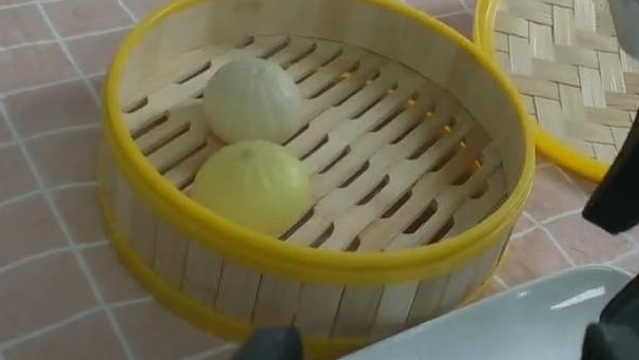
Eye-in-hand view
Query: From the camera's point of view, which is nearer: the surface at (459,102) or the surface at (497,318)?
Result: the surface at (497,318)
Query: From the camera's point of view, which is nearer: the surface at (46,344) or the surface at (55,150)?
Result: the surface at (46,344)
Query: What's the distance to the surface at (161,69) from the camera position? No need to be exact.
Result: 21 in
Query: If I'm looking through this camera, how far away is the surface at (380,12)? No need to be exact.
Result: 22 in
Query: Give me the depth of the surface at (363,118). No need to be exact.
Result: 21 in
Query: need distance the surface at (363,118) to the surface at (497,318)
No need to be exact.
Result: 6 in
